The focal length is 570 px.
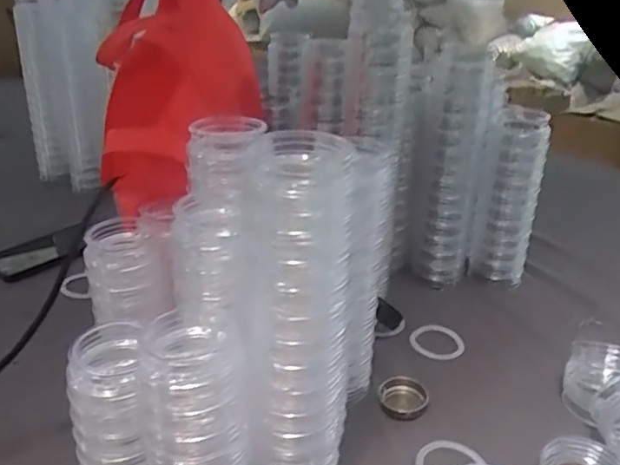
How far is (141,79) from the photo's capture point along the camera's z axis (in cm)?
53.0

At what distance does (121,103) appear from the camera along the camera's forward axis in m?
0.545

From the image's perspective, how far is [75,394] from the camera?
1.294 feet

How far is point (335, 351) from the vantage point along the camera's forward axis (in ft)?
1.190

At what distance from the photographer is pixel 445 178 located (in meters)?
0.693

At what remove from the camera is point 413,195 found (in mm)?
764

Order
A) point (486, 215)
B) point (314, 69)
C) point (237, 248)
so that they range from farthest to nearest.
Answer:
point (486, 215), point (314, 69), point (237, 248)

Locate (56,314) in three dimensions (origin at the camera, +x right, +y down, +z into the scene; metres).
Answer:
(-0.346, 0.112, 0.769)

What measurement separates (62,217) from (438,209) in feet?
2.645

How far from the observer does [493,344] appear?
2.072 ft

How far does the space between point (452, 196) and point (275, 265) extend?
0.414m

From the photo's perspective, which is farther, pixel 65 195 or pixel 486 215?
pixel 65 195

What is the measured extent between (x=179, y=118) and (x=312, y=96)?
0.686 ft

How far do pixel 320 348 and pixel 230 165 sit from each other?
0.155m

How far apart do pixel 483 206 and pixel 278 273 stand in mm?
499

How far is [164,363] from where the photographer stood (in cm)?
33.3

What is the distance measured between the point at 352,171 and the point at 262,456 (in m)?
0.213

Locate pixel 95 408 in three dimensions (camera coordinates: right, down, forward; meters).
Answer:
(-0.151, 0.124, 0.398)

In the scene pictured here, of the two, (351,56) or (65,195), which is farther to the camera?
(65,195)

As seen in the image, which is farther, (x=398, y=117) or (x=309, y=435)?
(x=398, y=117)

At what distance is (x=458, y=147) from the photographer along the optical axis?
2.229ft

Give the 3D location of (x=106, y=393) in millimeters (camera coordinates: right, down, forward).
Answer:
(-138, 109, 381)

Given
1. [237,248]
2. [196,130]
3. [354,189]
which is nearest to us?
[354,189]
